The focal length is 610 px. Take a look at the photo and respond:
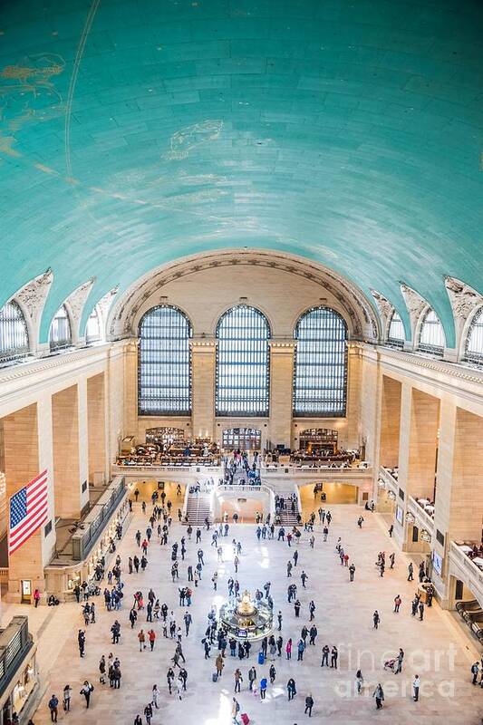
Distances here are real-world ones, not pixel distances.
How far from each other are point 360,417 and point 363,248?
65.3 feet

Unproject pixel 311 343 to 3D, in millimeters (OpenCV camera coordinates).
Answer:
(5087, -1420, 44500)

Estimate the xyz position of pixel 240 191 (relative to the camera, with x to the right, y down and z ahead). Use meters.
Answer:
(-0.03, -5.71, 20.39)

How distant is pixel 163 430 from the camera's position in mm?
45188

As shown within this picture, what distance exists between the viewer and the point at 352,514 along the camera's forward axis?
38312 millimetres

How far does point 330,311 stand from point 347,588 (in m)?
21.8

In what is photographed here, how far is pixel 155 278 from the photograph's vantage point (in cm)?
4231

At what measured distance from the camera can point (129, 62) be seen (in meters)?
10.3

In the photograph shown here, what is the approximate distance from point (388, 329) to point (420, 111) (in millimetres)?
26161

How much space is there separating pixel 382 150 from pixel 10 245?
10.5 metres

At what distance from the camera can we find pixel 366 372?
4131 cm

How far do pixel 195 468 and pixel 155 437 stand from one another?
20.1 feet

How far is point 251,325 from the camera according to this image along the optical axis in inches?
1742

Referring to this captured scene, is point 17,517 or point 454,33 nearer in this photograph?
point 454,33

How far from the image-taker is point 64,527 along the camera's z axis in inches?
1152

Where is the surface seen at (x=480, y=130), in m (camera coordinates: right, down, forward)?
(4.49, -4.35, 11.47)

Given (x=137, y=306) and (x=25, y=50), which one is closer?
(x=25, y=50)

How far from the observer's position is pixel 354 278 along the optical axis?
114ft

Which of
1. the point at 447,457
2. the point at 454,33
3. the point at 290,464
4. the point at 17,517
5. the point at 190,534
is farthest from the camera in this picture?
the point at 290,464

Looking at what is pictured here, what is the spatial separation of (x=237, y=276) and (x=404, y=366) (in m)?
15.6

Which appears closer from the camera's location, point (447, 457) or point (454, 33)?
point (454, 33)

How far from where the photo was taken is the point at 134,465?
130ft

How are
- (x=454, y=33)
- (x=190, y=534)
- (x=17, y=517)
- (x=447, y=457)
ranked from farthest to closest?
(x=190, y=534)
(x=447, y=457)
(x=17, y=517)
(x=454, y=33)
